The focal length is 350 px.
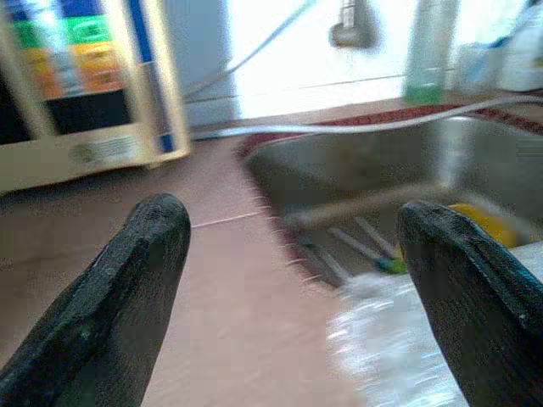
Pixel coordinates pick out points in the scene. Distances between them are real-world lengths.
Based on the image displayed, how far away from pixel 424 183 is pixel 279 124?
0.898ft

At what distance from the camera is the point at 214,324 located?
0.205 metres

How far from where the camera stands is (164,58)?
1.030 ft

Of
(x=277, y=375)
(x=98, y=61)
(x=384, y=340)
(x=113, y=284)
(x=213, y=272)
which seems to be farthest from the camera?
(x=98, y=61)

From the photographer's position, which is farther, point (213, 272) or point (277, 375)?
point (213, 272)

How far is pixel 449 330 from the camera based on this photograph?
7.8 centimetres

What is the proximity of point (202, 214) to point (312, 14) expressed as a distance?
14.20 inches

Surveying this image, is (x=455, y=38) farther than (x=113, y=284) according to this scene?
Yes

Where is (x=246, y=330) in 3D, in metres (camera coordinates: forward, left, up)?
(0.200, 0.017, -0.075)

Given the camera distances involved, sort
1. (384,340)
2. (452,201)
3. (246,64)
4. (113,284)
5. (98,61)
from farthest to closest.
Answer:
(452,201) → (246,64) → (98,61) → (384,340) → (113,284)

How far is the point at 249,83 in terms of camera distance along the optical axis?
0.510 meters

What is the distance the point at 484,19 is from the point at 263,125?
443 millimetres

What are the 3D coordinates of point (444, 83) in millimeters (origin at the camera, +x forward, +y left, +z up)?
(613, -304, 216)

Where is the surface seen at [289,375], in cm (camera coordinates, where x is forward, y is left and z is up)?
(17.5, -0.7, -8.9)

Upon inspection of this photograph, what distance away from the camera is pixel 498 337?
0.063 m

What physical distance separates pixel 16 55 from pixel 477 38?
0.664 m

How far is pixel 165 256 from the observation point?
0.080 m

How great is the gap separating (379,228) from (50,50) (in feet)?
1.511

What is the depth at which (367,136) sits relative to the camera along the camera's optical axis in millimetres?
513

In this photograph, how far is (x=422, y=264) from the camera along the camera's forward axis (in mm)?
89

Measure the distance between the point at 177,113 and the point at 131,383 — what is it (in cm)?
31.3

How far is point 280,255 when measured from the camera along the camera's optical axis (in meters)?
0.256

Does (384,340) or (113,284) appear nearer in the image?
(113,284)
